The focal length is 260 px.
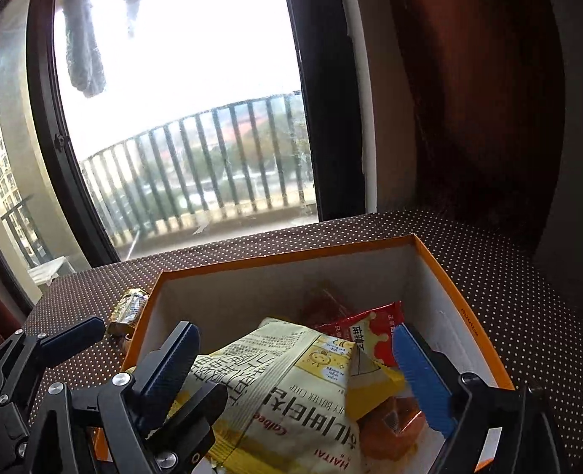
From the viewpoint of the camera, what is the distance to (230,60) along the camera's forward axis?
0.518 m

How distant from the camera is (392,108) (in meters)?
0.458

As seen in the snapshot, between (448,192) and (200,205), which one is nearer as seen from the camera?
(448,192)

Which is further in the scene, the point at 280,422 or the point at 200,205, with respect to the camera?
the point at 200,205

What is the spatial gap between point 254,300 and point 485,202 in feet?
1.441

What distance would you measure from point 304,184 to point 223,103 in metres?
0.312

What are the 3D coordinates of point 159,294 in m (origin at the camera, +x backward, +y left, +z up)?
(-0.248, 0.143, -0.060)

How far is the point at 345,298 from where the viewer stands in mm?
296

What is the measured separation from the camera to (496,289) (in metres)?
0.306

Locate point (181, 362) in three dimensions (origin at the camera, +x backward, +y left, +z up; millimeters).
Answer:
(-84, 42, -47)

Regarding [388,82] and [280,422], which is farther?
[388,82]

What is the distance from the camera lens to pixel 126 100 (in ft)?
1.720

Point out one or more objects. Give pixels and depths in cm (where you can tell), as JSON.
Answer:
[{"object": "orange-rimmed white box", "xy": [288, 255], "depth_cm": 27.1}, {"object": "dotted brown tablecloth", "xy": [528, 302]}, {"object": "yellow chip bag", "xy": [284, 386], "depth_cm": 12.0}, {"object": "dark red curtain", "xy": [465, 112], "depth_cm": 31.6}, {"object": "gold wrapped candy", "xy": [128, 309], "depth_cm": 35.5}, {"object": "red snack packet", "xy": [377, 332], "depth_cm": 19.3}]

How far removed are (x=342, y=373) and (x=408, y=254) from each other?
0.571ft

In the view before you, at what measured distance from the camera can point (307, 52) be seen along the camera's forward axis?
48.6 centimetres

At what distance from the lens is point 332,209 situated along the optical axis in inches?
27.77

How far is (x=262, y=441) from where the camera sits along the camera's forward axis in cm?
9.8

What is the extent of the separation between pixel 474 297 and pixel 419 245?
166mm
